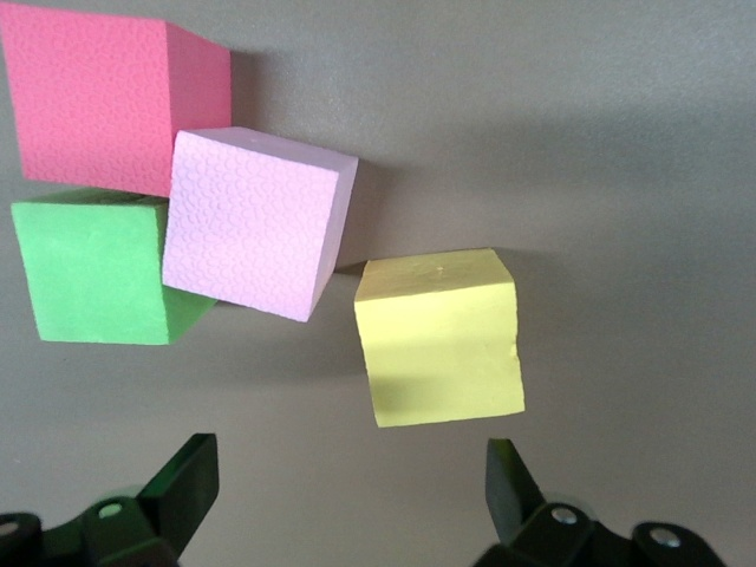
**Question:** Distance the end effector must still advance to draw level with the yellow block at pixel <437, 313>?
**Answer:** 0.019 metres.

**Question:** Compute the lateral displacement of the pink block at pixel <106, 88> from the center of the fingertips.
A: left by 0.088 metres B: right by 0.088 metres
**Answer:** A

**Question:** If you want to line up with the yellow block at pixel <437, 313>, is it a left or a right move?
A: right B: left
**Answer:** A

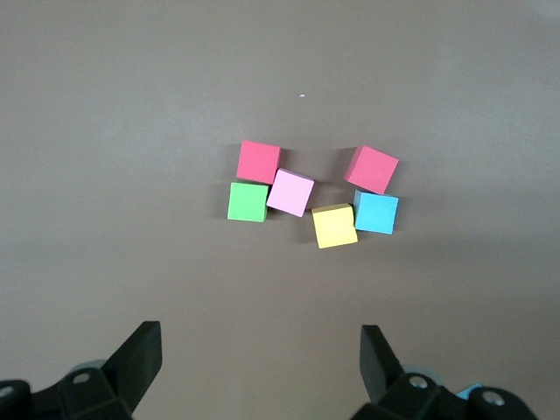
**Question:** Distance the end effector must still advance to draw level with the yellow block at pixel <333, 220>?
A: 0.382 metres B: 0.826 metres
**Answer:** A

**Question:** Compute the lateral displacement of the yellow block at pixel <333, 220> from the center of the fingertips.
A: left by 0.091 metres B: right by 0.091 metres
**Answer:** B

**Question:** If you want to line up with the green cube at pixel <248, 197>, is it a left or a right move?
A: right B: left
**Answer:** B

